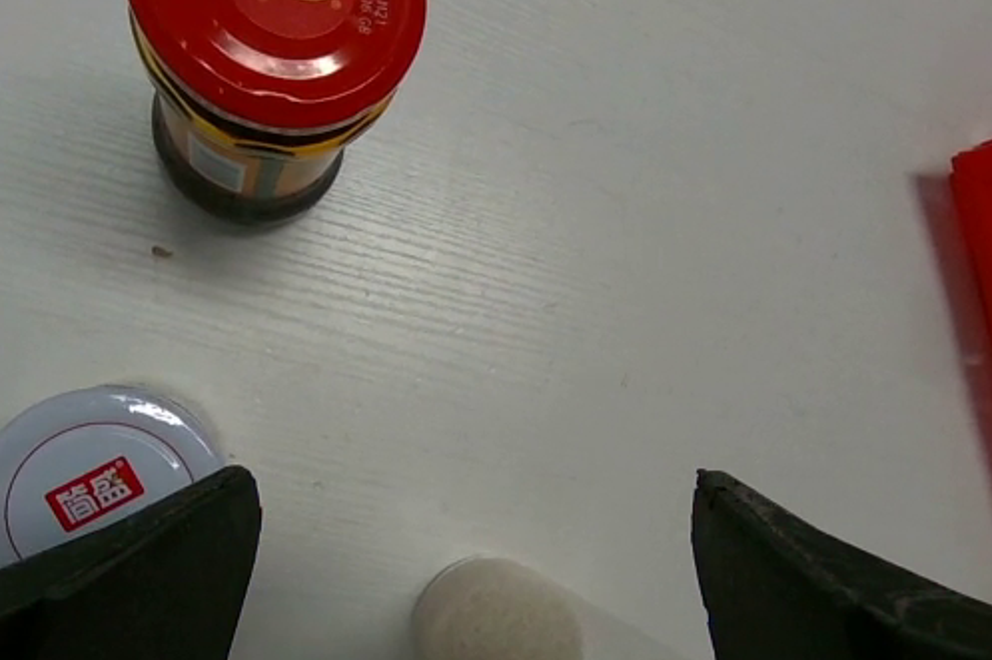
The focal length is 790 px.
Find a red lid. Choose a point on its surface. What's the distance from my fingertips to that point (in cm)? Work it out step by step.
Where the fingertips would meet: at (471, 486), depth: about 14.9 cm
Red lid: at (286, 16), depth: about 17.0 cm
Forward = object depth - fingertip depth = 17.0 - 14.9 = 2.1 cm
Right of the fingertips: about -4.1 cm
Down from the fingertips: about -10.0 cm
Straight-line distance = sqrt(forward^2 + right^2 + down^2) = sqrt(2.1^2 + (-4.1)^2 + (-10.0)^2) = 11.0 cm
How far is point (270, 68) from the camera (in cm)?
16.9
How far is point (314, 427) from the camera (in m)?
0.31
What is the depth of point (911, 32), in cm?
41.5
